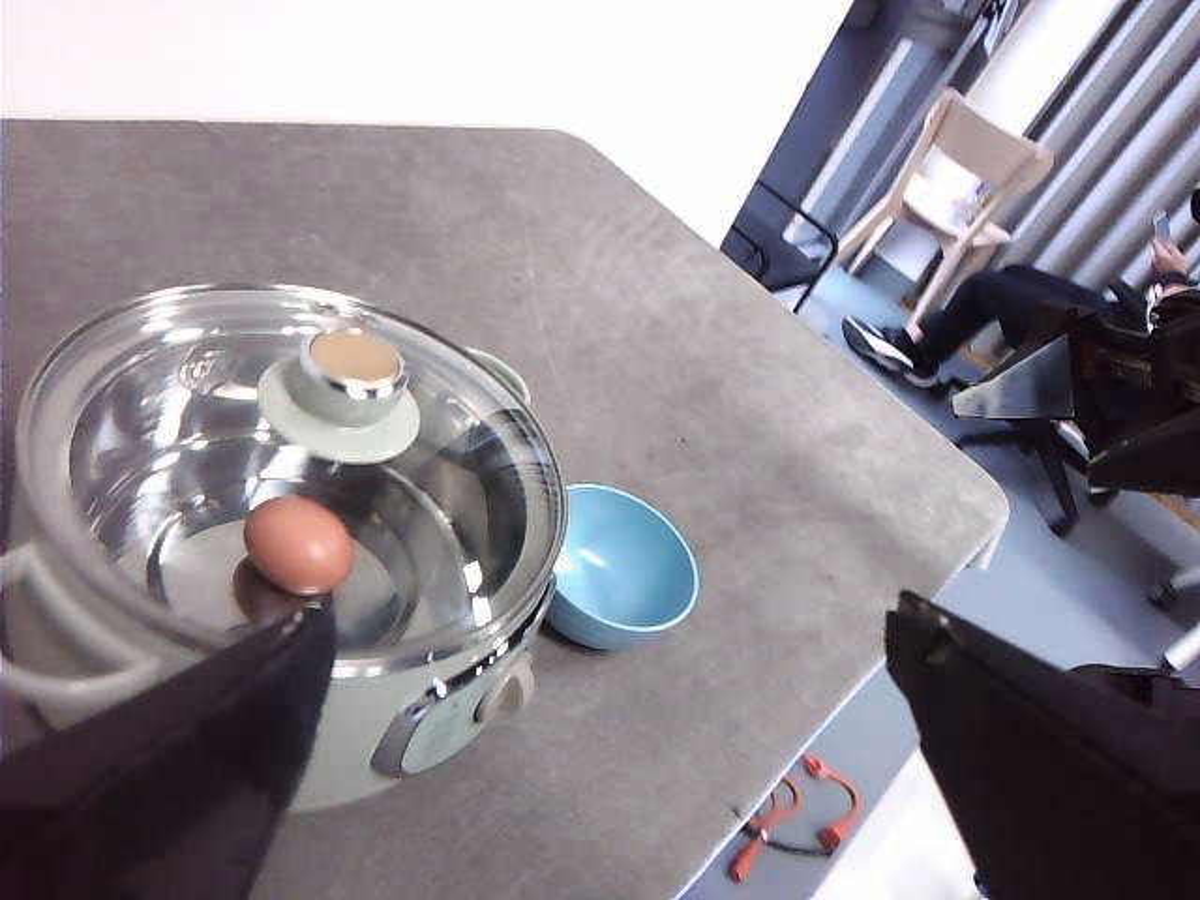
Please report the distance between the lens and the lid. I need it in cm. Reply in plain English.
About 41.2 centimetres.

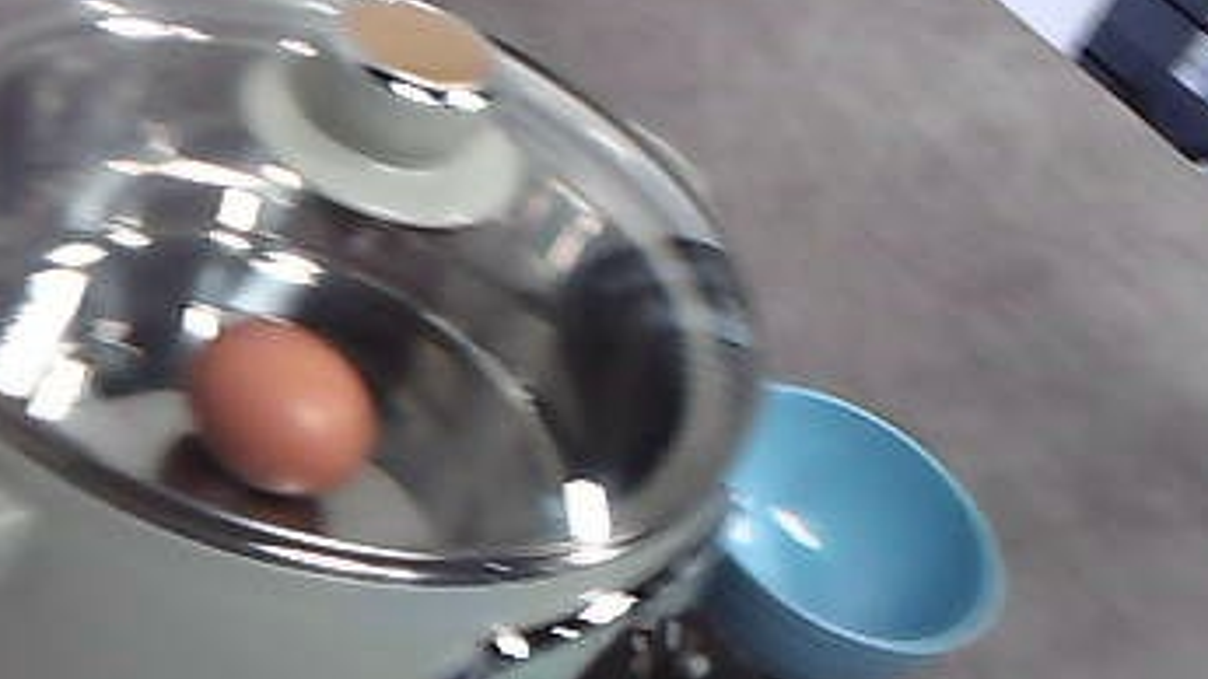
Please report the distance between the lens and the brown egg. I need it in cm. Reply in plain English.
About 42.6 centimetres.

